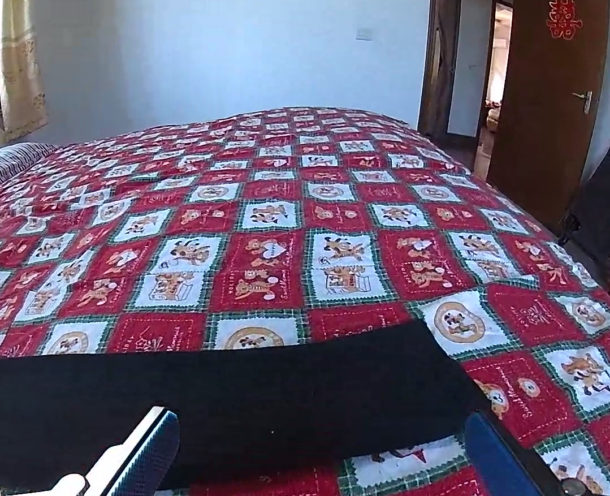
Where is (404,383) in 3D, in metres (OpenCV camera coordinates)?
(0.075, 0.100, 0.239)

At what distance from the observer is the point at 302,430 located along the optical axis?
0.691 ft

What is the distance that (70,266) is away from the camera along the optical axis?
0.41 meters

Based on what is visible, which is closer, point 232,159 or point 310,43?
point 232,159

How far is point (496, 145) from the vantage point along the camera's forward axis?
252.0cm

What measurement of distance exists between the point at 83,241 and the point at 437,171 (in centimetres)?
69.7

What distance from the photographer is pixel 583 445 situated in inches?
6.04

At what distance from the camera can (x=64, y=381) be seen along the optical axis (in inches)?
9.34

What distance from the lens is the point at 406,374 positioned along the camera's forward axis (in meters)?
0.25

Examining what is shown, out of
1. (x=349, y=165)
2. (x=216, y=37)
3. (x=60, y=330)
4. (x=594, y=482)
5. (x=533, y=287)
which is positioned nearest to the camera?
(x=594, y=482)

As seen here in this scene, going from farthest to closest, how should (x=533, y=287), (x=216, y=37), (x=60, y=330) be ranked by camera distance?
(x=216, y=37) > (x=533, y=287) > (x=60, y=330)

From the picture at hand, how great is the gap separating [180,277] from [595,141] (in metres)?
2.34

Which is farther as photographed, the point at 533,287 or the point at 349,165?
the point at 349,165

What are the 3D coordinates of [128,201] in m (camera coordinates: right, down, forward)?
(-0.323, -0.096, 0.579)

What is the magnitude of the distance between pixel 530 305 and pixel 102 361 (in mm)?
433

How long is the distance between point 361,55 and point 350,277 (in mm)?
2109

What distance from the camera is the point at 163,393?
0.24 metres

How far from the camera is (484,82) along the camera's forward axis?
11.486 ft

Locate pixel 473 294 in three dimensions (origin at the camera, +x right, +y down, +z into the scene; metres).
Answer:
(0.176, 0.044, 0.331)

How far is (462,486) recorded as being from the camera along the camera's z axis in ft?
0.50

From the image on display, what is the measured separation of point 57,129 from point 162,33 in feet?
3.22

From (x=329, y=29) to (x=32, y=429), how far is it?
7.690 feet

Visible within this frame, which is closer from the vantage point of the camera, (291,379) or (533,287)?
(291,379)
